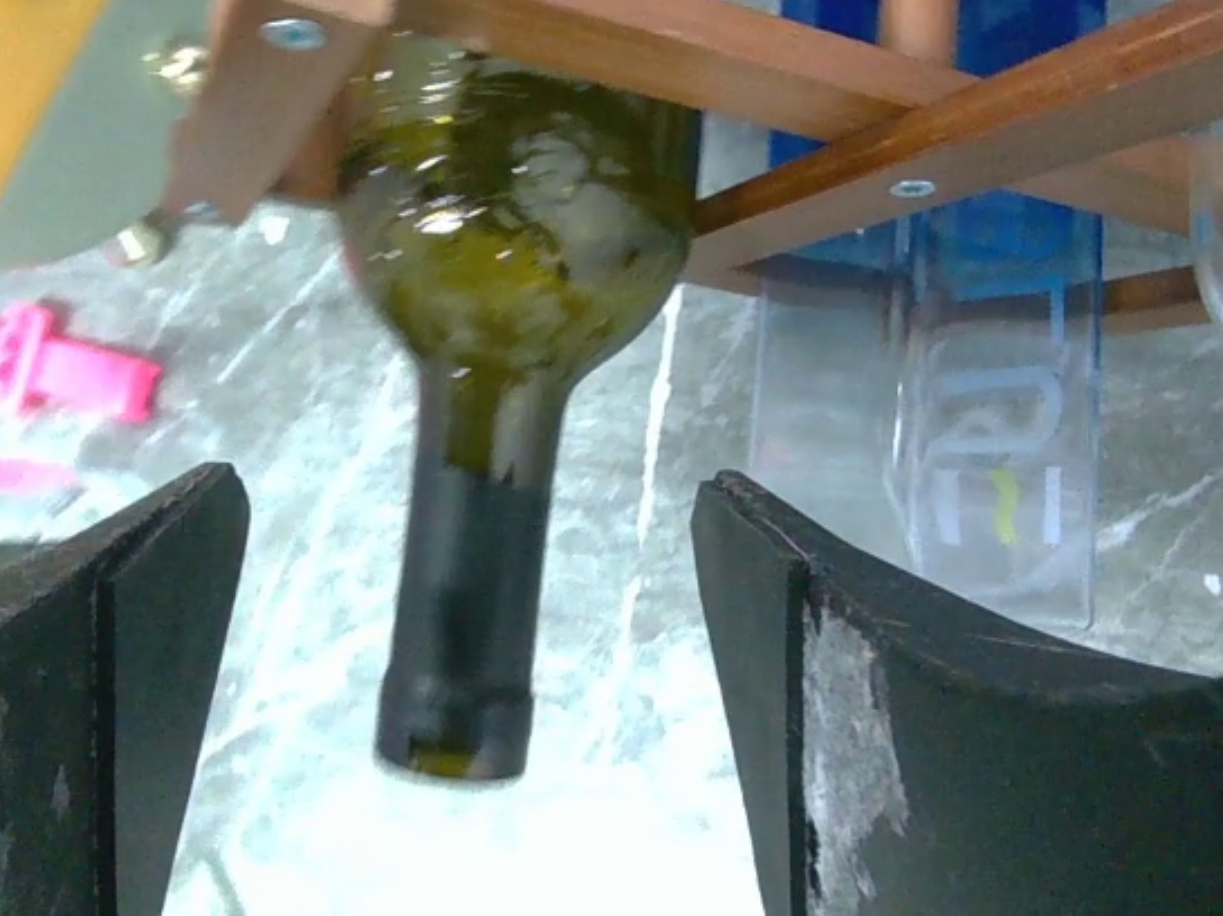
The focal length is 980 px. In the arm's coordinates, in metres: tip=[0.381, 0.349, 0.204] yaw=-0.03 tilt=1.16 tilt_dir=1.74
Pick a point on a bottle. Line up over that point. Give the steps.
Bottle: at (519, 169)
Spot straight below the gripper: (733, 559)
Offset right in the picture: about 0.002 m
Offset up in the picture: about 0.061 m
Picture right, in the arm's axes = (cos(yaw), sin(yaw)) = (cos(-0.03), sin(-0.03)) = (1.000, -0.030)
Picture up, in the arm's axes = (-sin(yaw), cos(yaw)) = (0.030, 1.000)
Move = offset right * picture right + offset up * picture up = 0.002 * (1.000, -0.030) + 0.061 * (0.030, 1.000) = (0.004, 0.061) m
New position = tip + move = (0.381, 0.349) + (0.004, 0.061) = (0.385, 0.410) m
Length of the move = sqrt(0.004^2 + 0.061^2) = 0.061 m
Lined up to begin with (within 0.02 m)? 0.061 >= 0.02, so no
